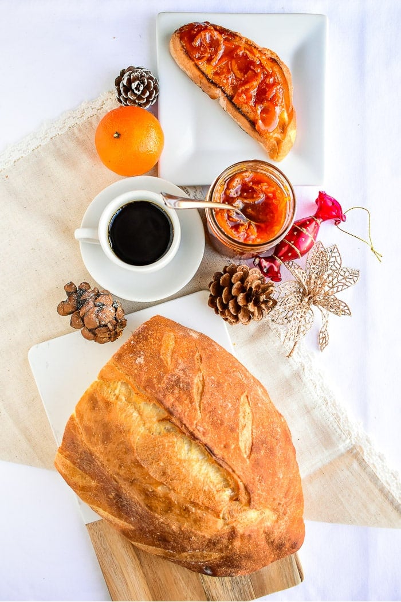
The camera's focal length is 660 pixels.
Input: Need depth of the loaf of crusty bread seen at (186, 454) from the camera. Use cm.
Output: It's 59.5 cm away.
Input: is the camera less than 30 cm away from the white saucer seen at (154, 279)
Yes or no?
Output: no
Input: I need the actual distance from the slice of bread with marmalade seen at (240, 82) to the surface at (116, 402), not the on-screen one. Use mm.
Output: My estimate is 343 mm.
